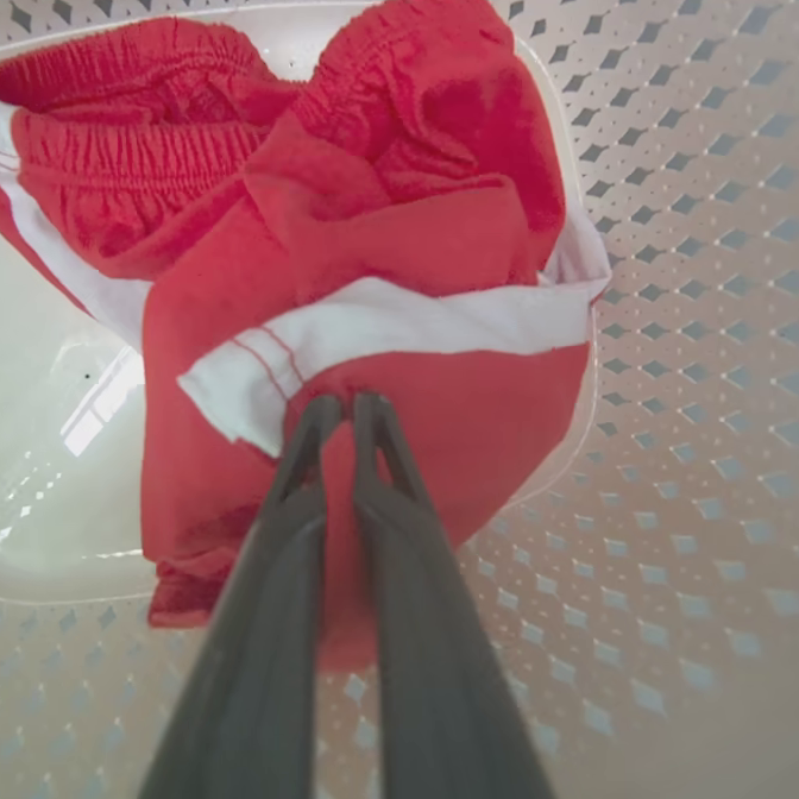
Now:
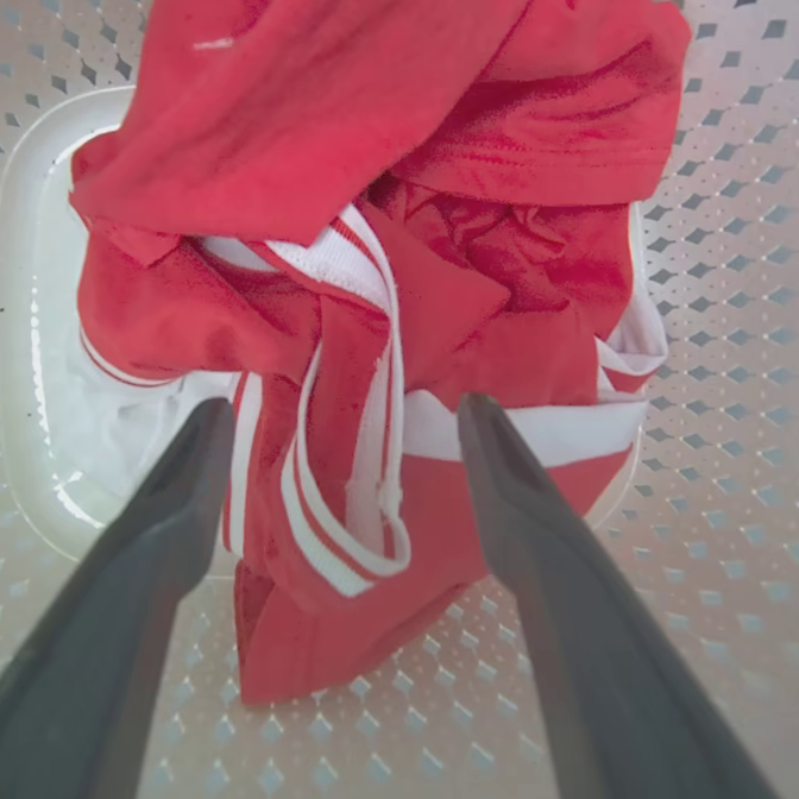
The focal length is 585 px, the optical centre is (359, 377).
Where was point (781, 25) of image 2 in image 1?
out of view
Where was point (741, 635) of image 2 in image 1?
[722, 582]
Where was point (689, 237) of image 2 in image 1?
[622, 139]
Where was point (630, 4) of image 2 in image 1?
out of view
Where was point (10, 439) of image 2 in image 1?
out of view
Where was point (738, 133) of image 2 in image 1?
[658, 7]
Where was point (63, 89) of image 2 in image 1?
out of view
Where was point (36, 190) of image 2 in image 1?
out of view
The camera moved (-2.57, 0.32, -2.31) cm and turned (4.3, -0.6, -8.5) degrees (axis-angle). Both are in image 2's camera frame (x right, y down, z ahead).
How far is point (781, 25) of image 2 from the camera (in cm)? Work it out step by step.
Same point in image 1: out of view, so can't triangulate
Estimated depth ~ 15.0 cm
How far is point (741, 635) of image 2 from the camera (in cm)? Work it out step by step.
Same point in image 1: (722, 582)
Lens distortion: too large to triangulate
Estimated depth ~ 17.3 cm
